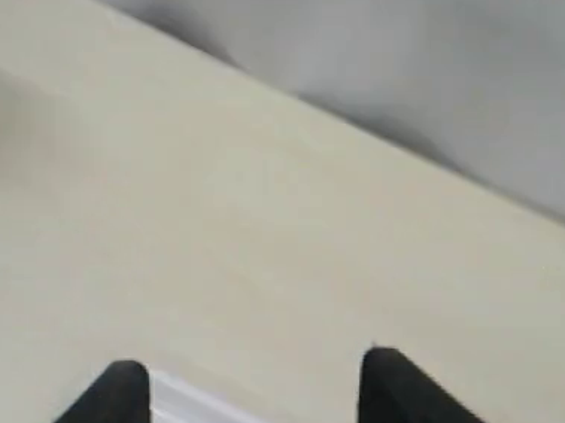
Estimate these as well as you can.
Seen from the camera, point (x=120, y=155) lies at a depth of 50.8 centimetres.
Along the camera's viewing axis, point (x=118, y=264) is 45.9 centimetres out.
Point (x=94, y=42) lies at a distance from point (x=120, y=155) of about 11.2 centimetres.
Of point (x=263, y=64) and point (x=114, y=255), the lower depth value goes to point (x=114, y=255).
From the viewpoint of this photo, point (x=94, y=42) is 56.5 centimetres away.
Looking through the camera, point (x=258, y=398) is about 42.8 centimetres away.
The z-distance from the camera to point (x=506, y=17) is 44.8 centimetres.
